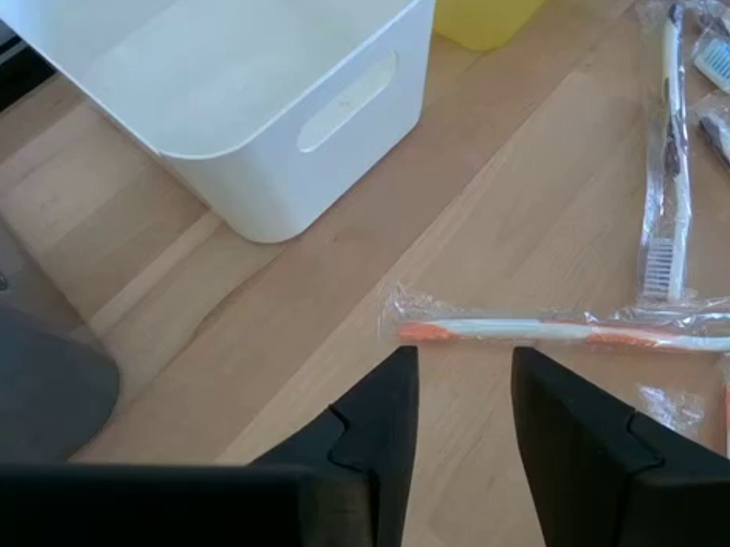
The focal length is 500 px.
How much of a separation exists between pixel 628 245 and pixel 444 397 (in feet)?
0.373

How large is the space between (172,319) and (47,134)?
14.6 centimetres

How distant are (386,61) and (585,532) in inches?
7.51

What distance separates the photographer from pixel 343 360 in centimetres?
22.3

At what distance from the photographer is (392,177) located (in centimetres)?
25.9

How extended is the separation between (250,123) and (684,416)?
25.4 cm

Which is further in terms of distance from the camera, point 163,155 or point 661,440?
point 163,155

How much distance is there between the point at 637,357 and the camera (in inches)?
8.05

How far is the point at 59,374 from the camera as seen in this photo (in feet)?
0.639

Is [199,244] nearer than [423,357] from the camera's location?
No

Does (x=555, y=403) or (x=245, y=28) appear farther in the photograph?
(x=245, y=28)

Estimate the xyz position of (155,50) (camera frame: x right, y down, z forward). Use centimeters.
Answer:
(-12.2, -13.1, 30.9)

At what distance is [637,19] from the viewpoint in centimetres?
28.5

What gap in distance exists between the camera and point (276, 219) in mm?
229

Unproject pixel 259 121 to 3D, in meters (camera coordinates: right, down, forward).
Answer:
(-0.056, -0.082, 0.280)

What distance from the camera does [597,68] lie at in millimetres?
273

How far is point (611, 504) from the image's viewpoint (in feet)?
0.194

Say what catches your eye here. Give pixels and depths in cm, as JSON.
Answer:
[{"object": "orange-handled toothbrush", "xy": [597, 329], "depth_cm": 20.6}]
